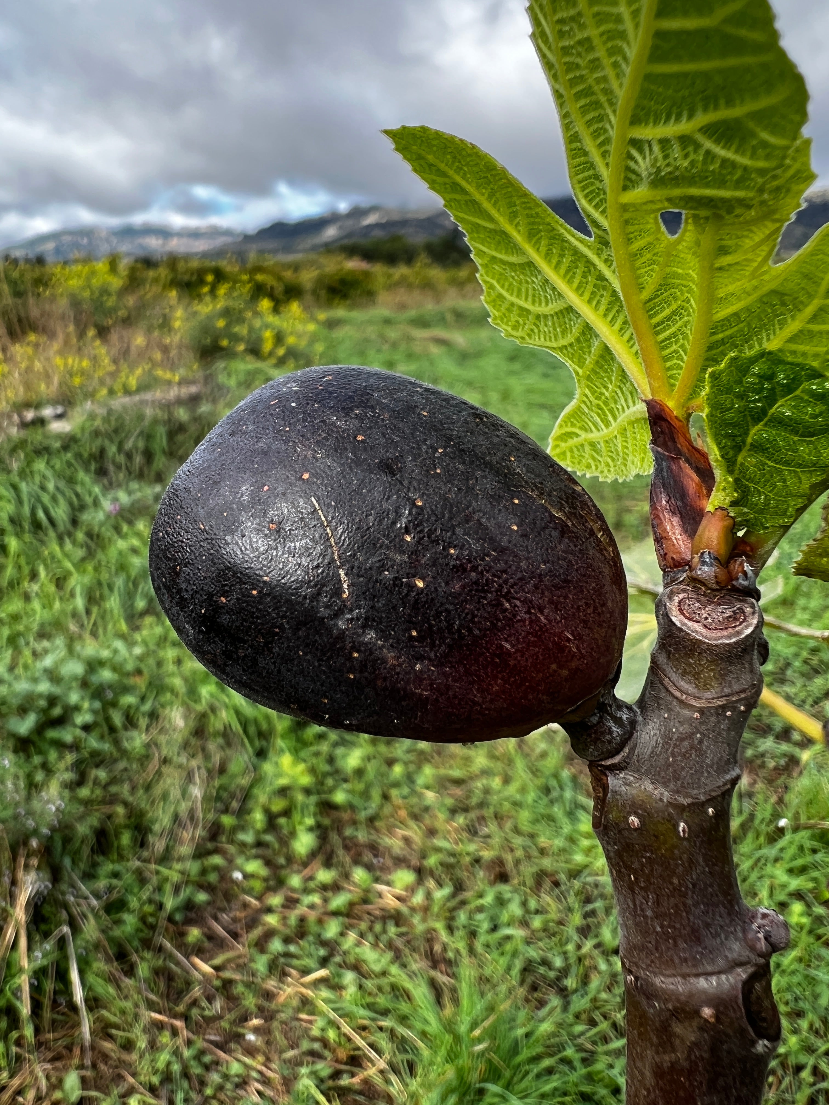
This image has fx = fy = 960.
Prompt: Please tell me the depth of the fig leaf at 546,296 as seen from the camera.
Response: 114 mm

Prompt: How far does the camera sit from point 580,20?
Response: 85 mm

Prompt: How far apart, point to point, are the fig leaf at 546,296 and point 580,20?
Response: 34 mm

